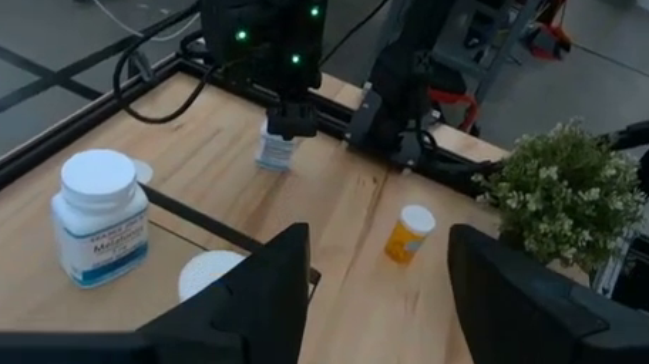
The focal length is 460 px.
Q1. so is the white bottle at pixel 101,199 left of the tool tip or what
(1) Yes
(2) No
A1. 1

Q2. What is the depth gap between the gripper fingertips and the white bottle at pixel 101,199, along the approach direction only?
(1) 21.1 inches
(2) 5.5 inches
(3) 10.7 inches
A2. 2

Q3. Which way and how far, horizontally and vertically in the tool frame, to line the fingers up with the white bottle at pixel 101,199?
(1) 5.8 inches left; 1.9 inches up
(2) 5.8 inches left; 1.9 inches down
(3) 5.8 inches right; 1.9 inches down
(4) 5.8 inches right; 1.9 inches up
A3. 2

